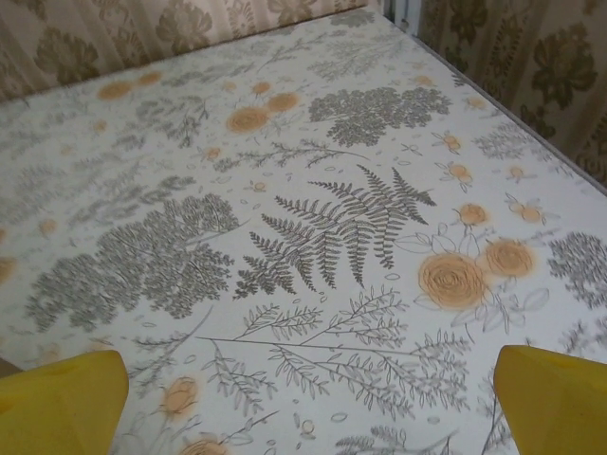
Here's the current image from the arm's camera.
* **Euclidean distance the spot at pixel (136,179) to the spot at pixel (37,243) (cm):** 9
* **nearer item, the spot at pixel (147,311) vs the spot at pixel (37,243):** spot at pixel (147,311)
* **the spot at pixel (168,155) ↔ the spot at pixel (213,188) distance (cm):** 7
